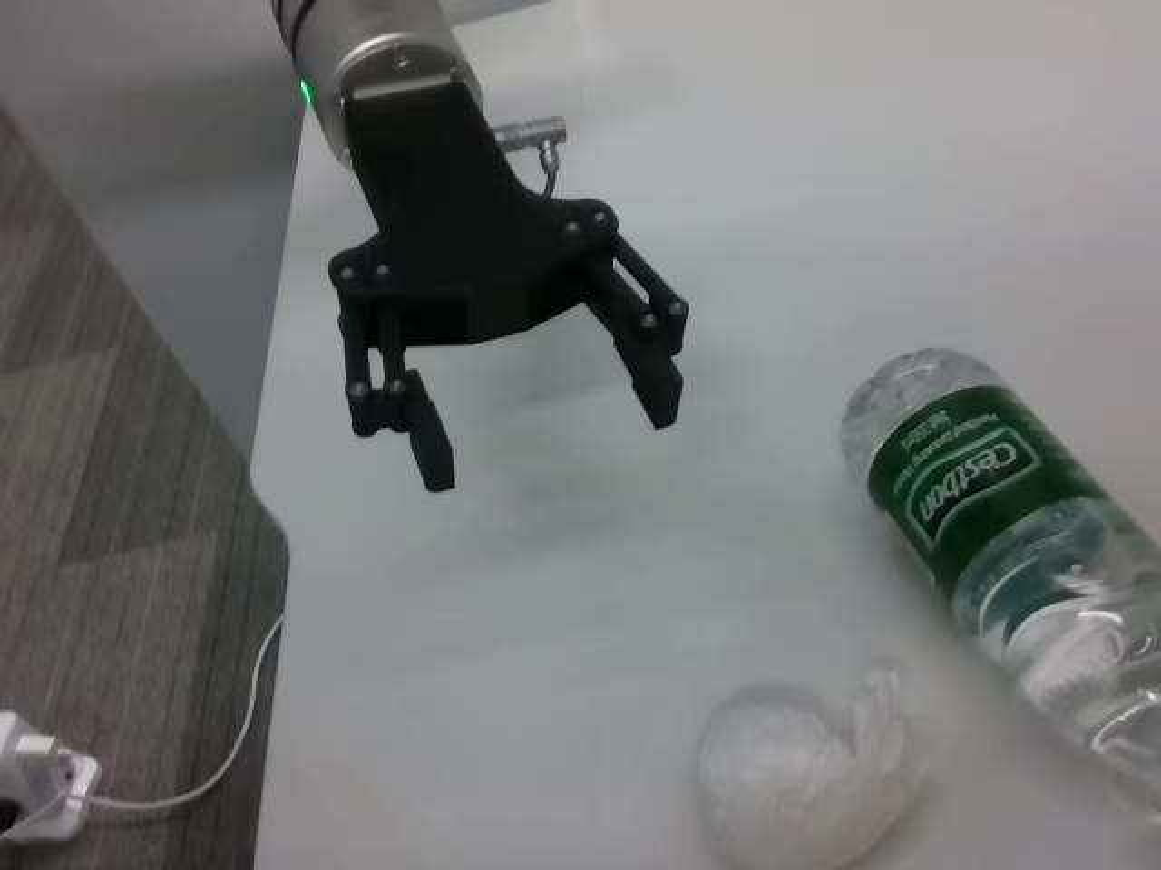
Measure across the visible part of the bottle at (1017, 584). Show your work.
Actual span ≈ 5.7 cm
Endpoints: (967, 631), (1111, 499)
Apparent span = √((1111 − 967)² + (631 − 499)²) = 195 px
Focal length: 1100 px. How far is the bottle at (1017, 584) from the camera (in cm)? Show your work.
Distance from the camera = focal length × actual span ÷ apparent span = 1100 × 5.7 ÷ 195 = 32.2 cm
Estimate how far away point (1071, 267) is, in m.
0.471
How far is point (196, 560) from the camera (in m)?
1.590
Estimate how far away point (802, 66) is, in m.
0.625
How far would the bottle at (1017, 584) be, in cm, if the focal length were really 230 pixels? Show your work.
Distance from the camera = focal length × actual span ÷ apparent span = 230 × 5.7 ÷ 195 = 6.7 cm
